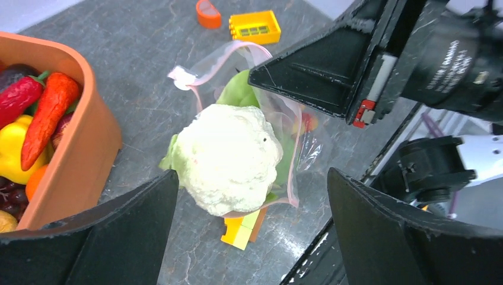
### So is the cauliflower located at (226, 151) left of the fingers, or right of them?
left

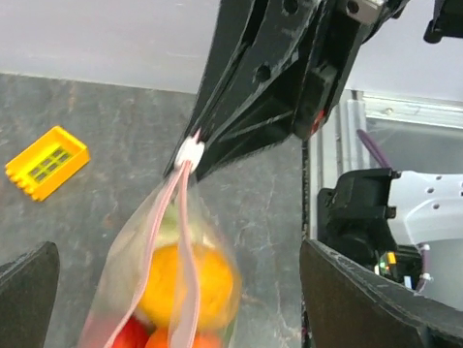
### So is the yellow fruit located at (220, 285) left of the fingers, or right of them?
right

